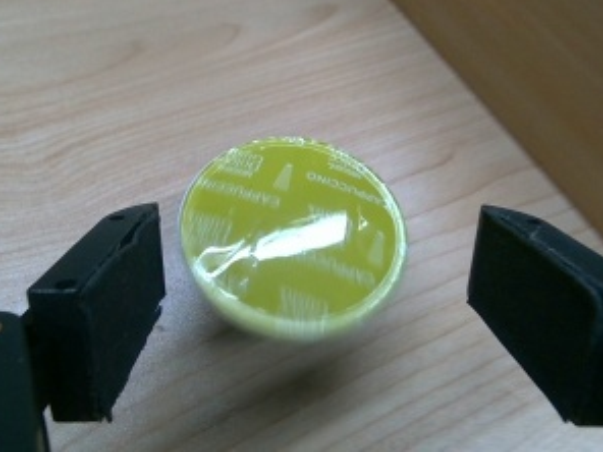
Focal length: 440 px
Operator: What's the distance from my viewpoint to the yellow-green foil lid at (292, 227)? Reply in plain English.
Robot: The distance between the lens and the yellow-green foil lid at (292, 227) is 3.9 in.
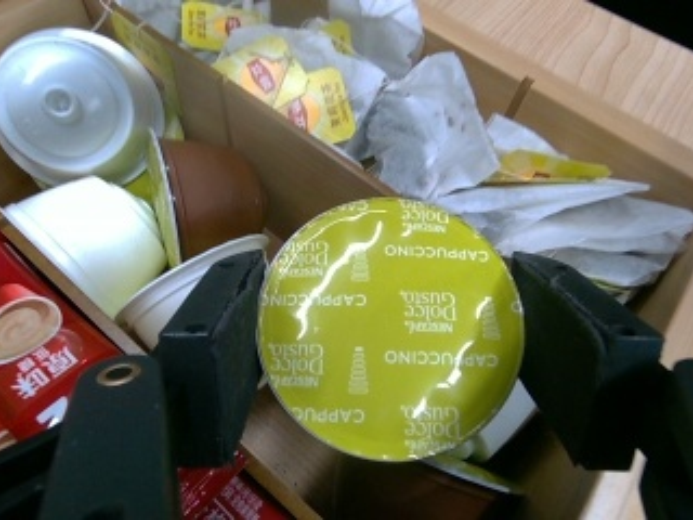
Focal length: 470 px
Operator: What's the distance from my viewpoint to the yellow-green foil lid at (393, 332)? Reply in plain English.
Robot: The distance between the lens and the yellow-green foil lid at (393, 332) is 3.2 in.
